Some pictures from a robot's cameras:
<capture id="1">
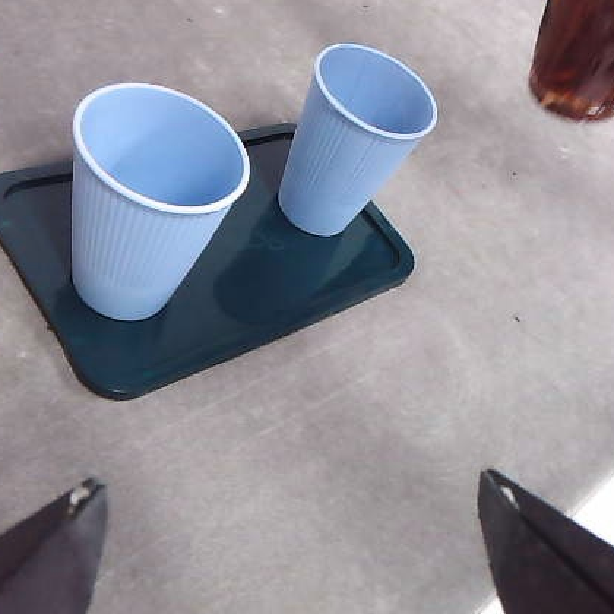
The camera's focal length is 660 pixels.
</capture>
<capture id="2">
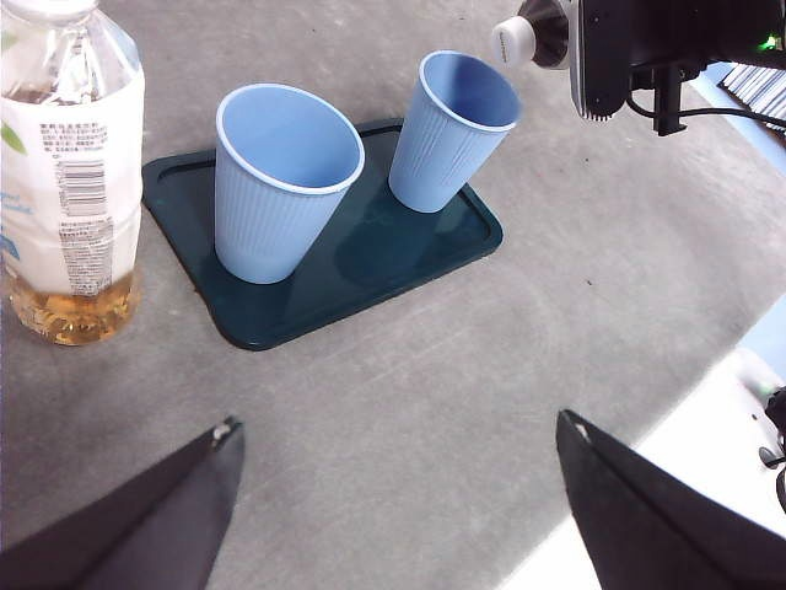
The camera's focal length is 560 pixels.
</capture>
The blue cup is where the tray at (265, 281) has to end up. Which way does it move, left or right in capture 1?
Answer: right
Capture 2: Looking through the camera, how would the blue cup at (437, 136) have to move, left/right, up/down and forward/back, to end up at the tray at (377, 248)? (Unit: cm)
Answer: left: 4.5cm, down: 8.0cm, forward: 3.2cm
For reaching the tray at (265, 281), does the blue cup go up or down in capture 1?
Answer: down
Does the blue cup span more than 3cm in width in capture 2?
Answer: yes
